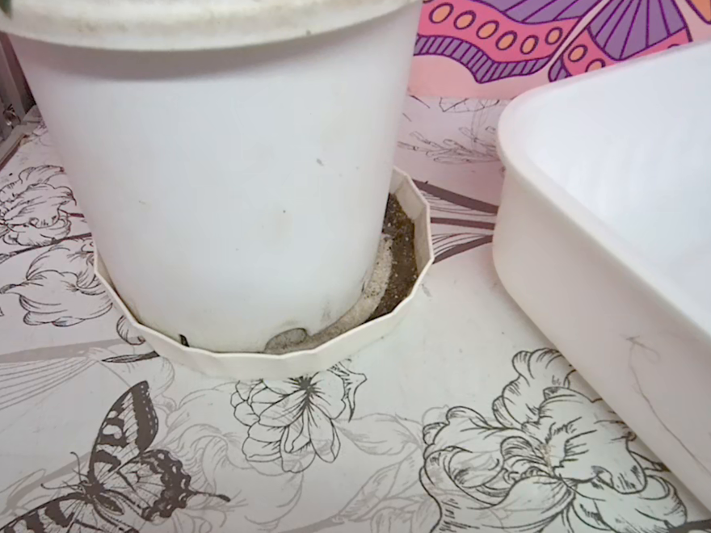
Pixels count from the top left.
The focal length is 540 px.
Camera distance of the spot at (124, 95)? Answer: Approx. 5.5 inches.
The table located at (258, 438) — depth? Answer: Approx. 7.9 inches.
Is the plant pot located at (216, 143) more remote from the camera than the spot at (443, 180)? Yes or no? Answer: No.
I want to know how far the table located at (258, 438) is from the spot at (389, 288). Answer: Approx. 3.7 inches.
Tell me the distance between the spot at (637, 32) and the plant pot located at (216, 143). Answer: Approx. 14.1 inches.
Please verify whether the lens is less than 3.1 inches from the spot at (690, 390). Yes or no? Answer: No.
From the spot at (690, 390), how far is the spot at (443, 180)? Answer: Approx. 7.2 inches.
